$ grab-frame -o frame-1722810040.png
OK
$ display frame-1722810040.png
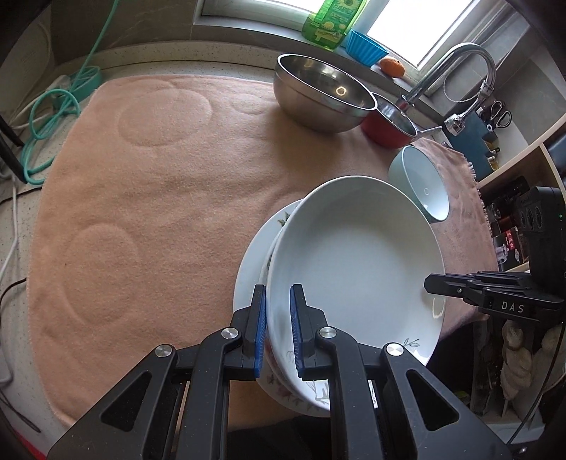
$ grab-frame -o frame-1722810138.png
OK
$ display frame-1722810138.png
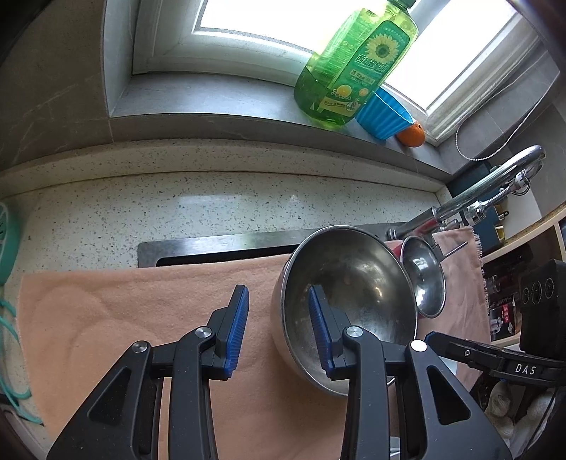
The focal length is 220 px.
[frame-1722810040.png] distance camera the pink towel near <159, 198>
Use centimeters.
About 17.3 centimeters.
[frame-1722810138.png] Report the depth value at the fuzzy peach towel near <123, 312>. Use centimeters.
About 14.4 centimeters.
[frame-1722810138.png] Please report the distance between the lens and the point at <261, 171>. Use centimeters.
About 30.9 centimeters.
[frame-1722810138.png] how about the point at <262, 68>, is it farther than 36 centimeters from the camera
No.
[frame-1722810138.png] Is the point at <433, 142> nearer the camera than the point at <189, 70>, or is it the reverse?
The point at <189, 70>.
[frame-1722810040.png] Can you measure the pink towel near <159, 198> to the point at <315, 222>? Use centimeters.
About 13.7 centimeters.
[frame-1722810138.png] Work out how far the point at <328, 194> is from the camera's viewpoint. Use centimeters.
About 34.5 centimeters.
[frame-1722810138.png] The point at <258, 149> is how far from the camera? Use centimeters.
About 26.1 centimeters.
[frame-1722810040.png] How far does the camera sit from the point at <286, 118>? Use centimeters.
About 26.4 centimeters.
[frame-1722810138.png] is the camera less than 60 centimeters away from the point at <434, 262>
Yes.
